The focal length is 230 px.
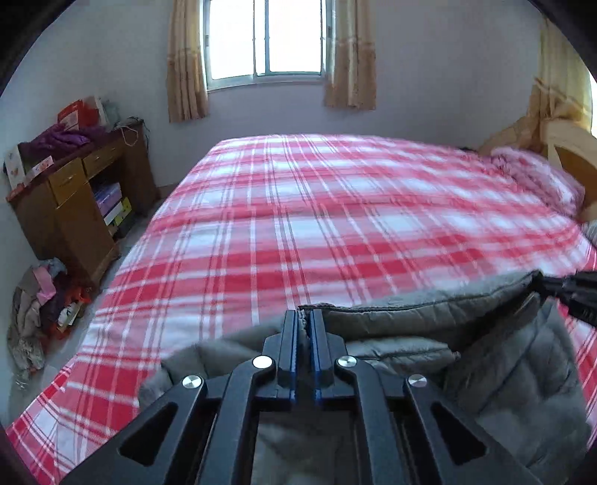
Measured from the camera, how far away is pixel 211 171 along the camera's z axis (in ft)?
1.954

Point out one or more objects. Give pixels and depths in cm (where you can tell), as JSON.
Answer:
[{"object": "bed", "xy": [299, 209], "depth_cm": 40.6}, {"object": "wooden desk", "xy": [86, 194]}]

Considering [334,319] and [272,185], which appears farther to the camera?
[272,185]

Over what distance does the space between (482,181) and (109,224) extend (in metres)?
2.039

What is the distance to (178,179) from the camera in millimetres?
1750

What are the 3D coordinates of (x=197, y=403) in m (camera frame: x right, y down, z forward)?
(-0.031, 0.043, 0.053)

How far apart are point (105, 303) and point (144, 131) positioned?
1.910 meters

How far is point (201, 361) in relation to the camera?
162 millimetres

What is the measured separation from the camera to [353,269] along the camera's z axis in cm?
28.9

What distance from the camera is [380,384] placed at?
0.061m

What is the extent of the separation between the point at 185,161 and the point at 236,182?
1.550 m

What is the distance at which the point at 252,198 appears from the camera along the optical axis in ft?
1.457

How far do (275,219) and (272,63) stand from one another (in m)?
1.746

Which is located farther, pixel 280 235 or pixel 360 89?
pixel 360 89

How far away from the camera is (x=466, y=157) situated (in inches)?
34.34

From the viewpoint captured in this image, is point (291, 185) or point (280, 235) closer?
point (280, 235)

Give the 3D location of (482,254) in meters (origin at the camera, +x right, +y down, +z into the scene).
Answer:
(0.316, -0.004, 0.309)

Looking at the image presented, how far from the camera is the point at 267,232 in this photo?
13.78 inches
